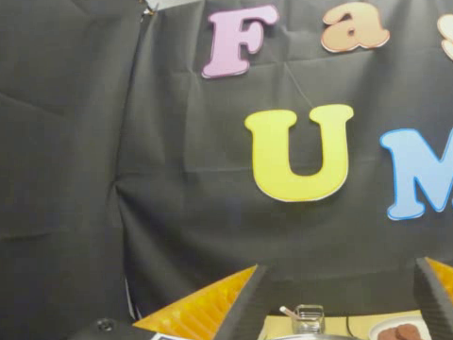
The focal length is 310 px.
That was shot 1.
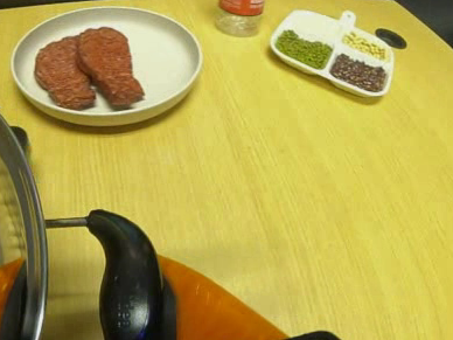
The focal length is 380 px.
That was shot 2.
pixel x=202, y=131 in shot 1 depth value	1078 mm.
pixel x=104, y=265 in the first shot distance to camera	977 mm.
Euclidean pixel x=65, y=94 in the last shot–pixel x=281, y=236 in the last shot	241 mm.
